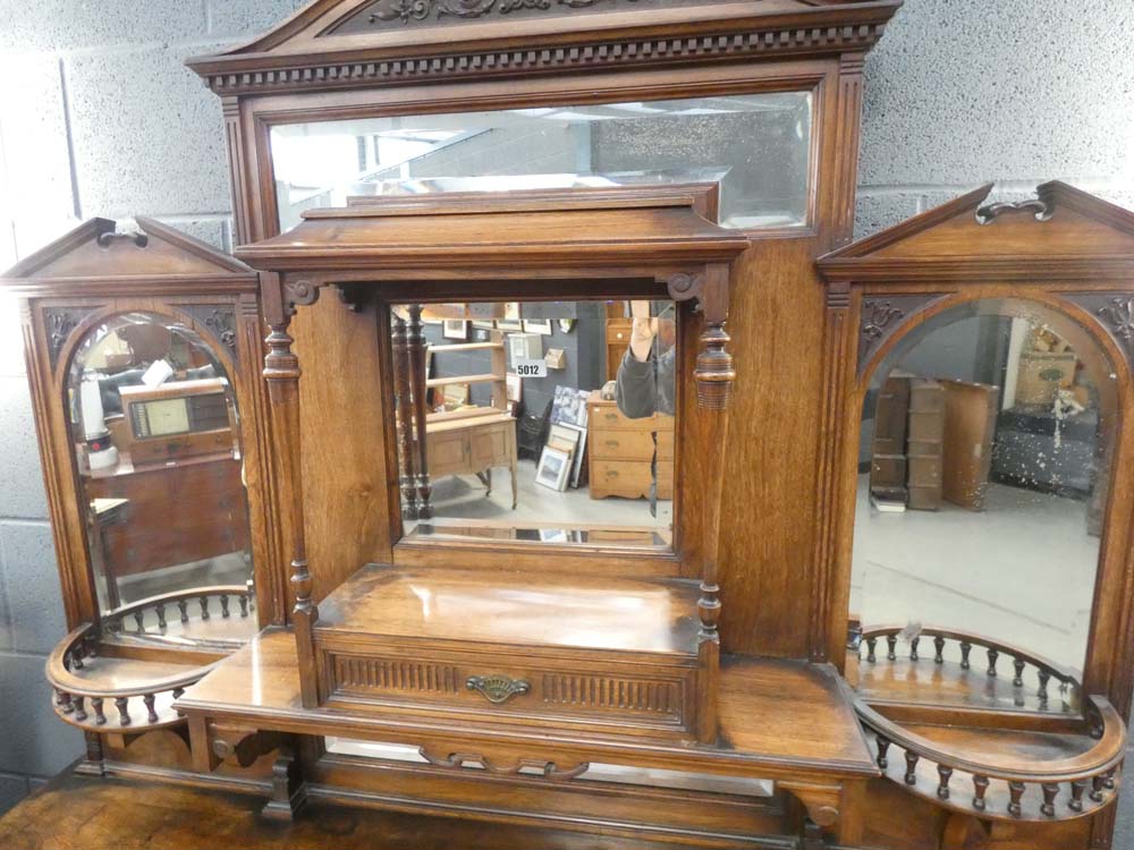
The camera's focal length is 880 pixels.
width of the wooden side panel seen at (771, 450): 18 centimeters
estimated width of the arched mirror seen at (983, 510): 34 centimeters
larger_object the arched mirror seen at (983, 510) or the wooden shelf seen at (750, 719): the wooden shelf
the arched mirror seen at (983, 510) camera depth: 120 centimeters
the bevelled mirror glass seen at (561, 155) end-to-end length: 72 centimeters
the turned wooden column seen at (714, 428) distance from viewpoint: 101 centimeters
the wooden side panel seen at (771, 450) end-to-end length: 56 centimeters
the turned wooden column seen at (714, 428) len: 54 centimeters
